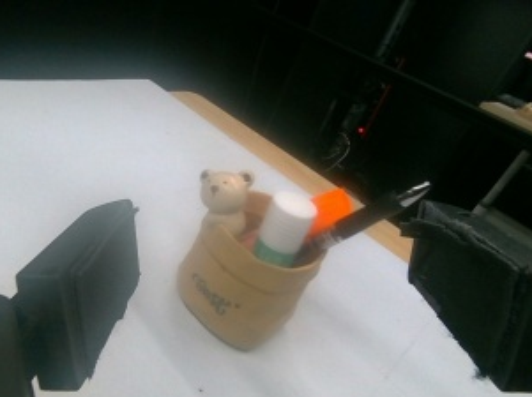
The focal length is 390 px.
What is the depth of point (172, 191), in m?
0.38
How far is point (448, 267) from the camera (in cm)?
8.6
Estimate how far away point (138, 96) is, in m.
0.54
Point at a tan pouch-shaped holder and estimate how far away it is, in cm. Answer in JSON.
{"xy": [239, 292], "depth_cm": 22.4}
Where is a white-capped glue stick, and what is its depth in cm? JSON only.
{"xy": [292, 210], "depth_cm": 20.2}
